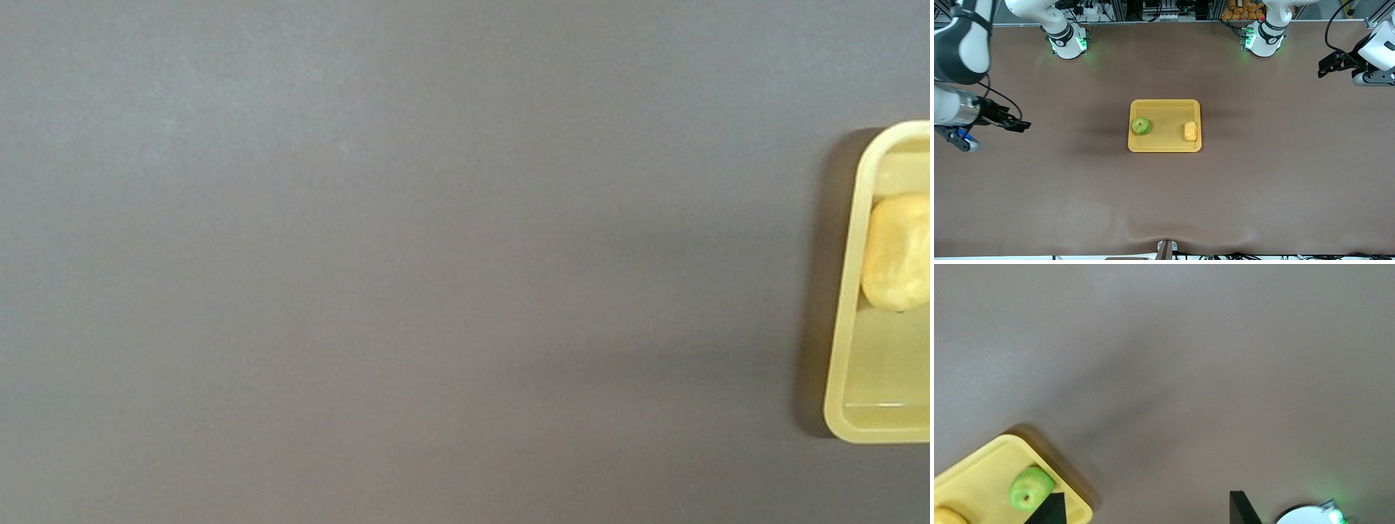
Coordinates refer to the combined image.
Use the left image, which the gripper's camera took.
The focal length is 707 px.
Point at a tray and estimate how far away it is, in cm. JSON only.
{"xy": [844, 410], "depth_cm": 60.5}
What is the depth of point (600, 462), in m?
0.632
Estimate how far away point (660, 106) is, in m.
0.547
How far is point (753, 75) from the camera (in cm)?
53.7
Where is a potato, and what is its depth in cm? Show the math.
Location: (906, 251)
Endpoints: (901, 312), (919, 193)
Apparent size = √((919 − 901)² + (312 − 193)²) = 120 px
Physical size ≈ 9.2 cm
Depth = focal length × physical size / apparent size = 707 × 9.2 / 120 = 54.2 cm
